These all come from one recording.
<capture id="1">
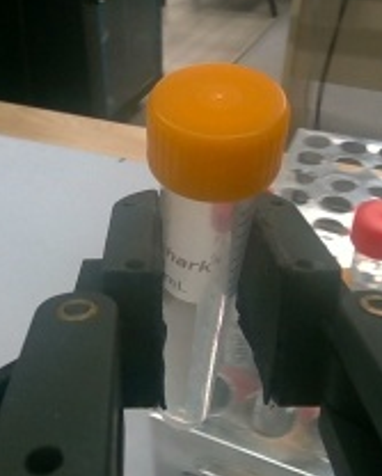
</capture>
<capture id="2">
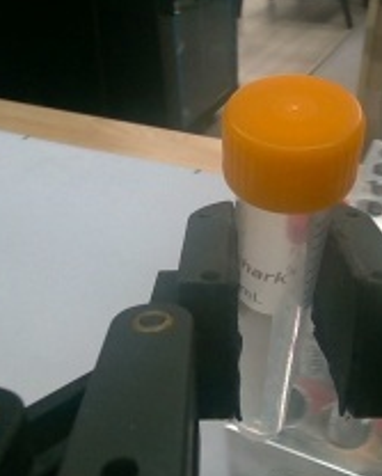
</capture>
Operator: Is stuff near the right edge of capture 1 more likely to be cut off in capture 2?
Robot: yes
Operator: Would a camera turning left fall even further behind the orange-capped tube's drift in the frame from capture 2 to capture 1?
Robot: no
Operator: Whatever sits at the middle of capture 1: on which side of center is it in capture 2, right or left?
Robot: right
